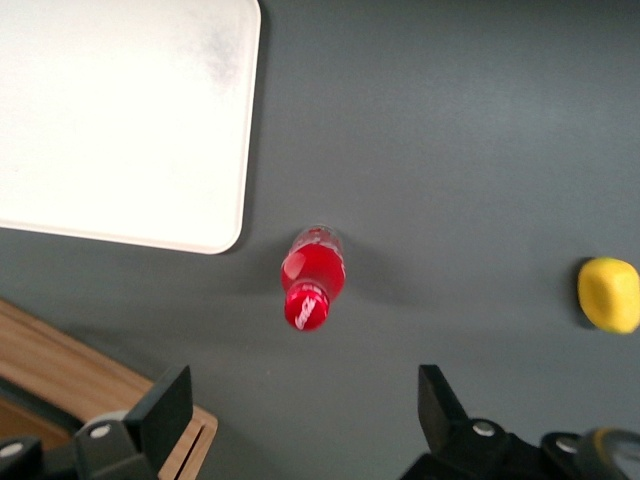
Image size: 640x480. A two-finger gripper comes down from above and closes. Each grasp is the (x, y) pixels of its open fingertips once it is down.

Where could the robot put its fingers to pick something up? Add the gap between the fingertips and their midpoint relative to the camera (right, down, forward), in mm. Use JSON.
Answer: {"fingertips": [[273, 282], [346, 291]], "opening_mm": 50, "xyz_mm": [-10, 32, 265]}

